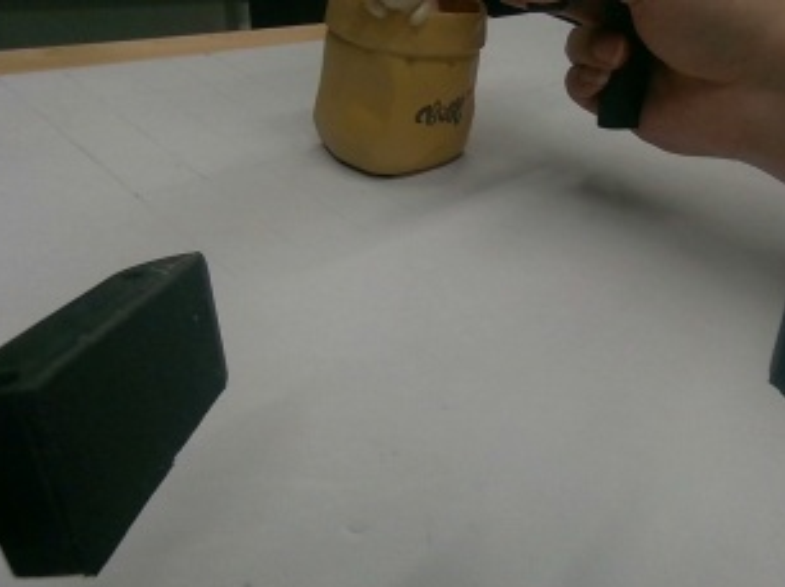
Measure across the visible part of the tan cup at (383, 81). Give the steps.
Actual size: about 7.6 cm
Edges: (321, 73), (474, 93)
Size in pixels = sqrt((474 - 321)^2 + (93 - 73)^2) = 154 px
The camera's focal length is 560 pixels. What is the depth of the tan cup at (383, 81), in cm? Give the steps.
Depth = focal length * actual size / size in pixels = 560 * 7.6 / 154 = 27.6 cm
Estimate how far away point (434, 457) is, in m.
0.16
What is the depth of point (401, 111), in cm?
26.2
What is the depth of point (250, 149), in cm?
28.5
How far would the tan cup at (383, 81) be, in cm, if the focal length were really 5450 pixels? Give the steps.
Depth = focal length * actual size / size in pixels = 5450 * 7.6 / 154 = 269.0 cm
